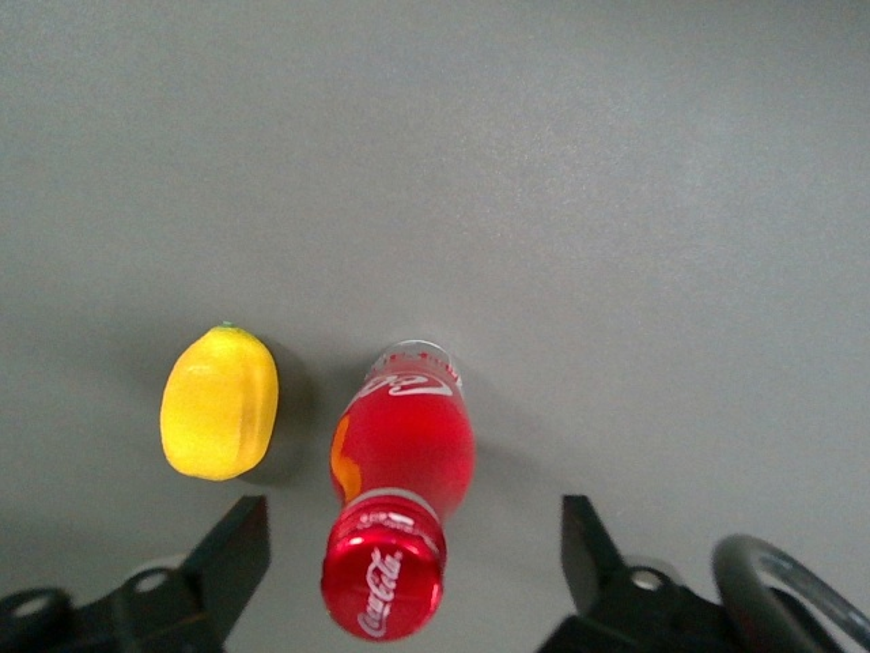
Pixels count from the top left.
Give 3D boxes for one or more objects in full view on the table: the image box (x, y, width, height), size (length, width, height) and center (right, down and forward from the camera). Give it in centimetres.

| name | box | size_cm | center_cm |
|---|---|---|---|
| yellow lemon | [160, 322, 119, 158] | [6.8, 4.6, 5.0] | [-10.0, 3.4, 26.0] |

